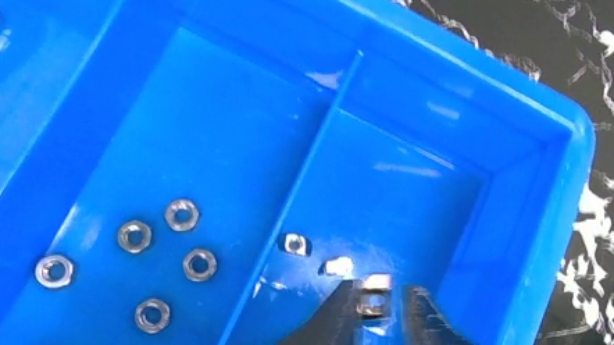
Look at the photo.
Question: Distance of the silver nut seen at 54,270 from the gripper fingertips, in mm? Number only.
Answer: 148

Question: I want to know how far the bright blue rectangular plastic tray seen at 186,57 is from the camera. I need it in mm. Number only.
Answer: 240

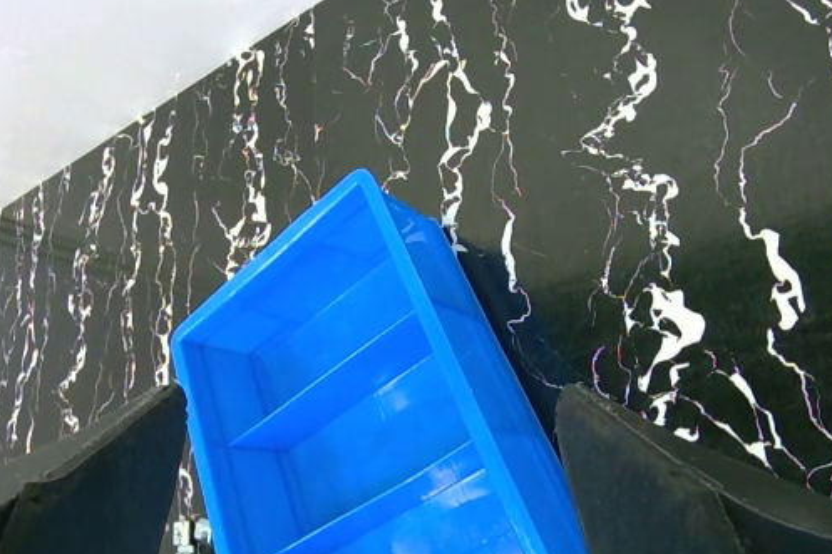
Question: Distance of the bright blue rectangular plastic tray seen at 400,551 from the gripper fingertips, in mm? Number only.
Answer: 294

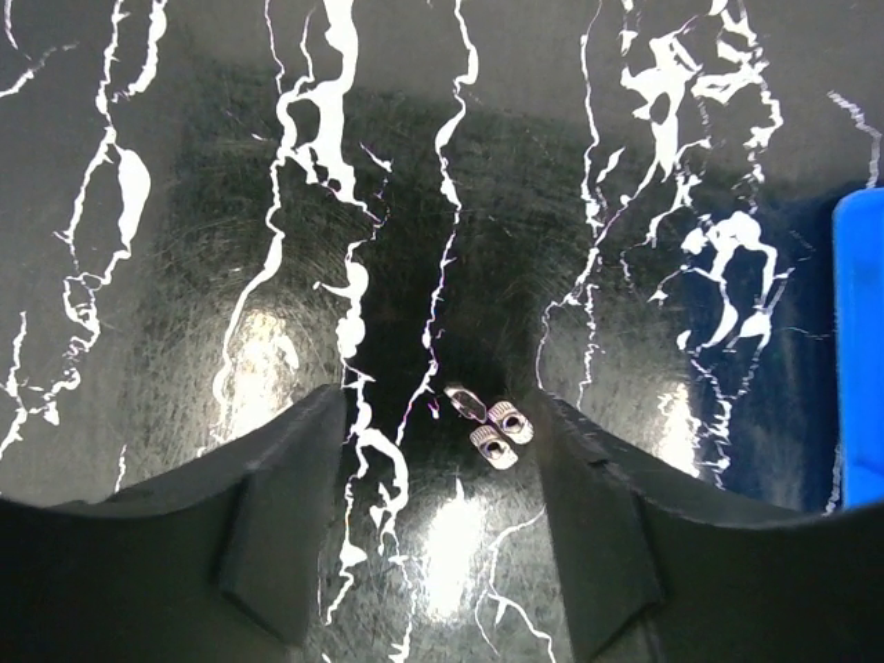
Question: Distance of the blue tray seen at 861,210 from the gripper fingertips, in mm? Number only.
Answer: 136

